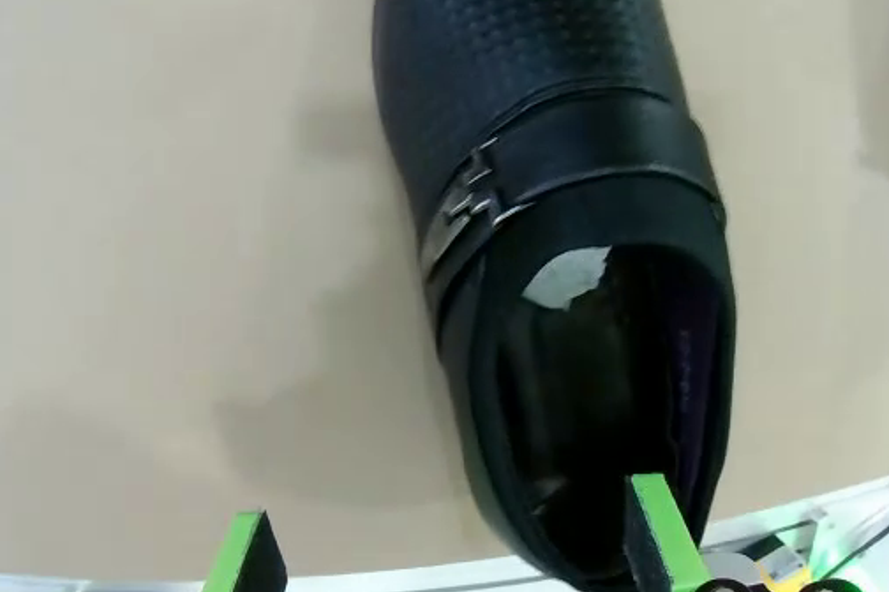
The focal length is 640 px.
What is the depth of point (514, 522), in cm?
16.5
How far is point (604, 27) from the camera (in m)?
0.154
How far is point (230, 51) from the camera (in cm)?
20.0
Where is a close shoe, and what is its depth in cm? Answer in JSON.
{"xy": [547, 143], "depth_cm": 14.3}
